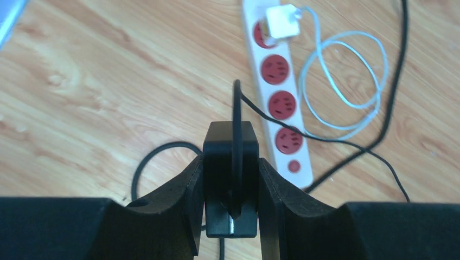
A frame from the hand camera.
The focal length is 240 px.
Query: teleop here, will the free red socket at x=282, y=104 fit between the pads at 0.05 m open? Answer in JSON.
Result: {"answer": true}
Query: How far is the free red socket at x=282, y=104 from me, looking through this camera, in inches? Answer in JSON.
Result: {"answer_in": 11.5}
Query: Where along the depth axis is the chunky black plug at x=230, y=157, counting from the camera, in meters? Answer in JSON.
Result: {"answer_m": 0.128}
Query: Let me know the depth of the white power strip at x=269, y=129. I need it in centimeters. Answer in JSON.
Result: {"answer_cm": 29.6}
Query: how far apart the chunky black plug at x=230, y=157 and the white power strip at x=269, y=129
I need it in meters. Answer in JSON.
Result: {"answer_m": 0.175}
